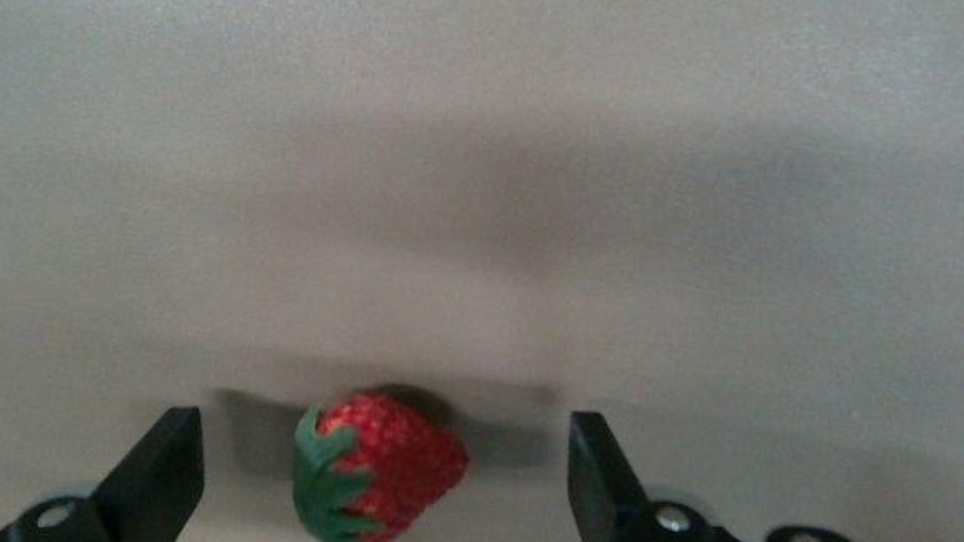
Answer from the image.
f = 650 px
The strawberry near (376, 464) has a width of 0.032 m.
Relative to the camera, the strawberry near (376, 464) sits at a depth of 0.132 m.
